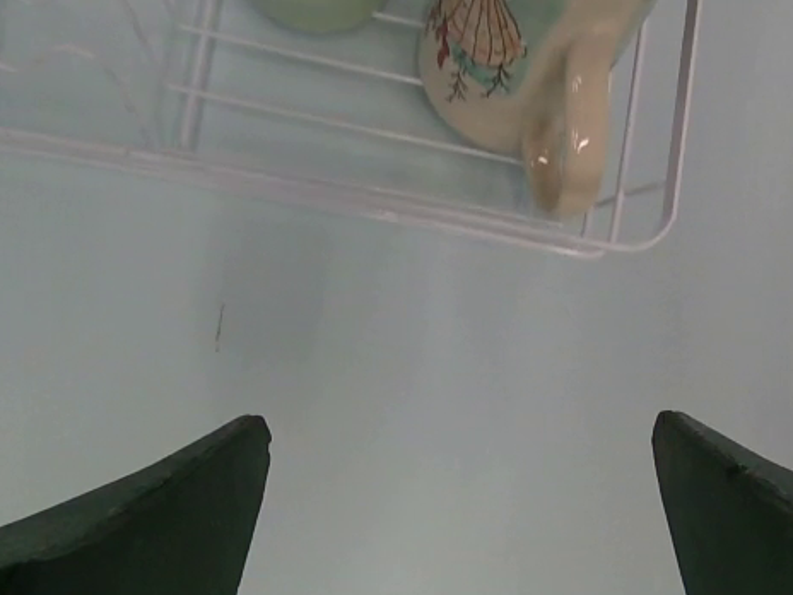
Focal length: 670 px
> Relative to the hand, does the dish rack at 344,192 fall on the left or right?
Left
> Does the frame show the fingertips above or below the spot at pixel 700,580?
Above
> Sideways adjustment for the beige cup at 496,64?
14 millimeters to the right
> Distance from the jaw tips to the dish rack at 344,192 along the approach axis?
Roughly 208 millimeters
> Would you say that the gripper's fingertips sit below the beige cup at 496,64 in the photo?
Yes
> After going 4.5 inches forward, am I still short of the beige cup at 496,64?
Yes
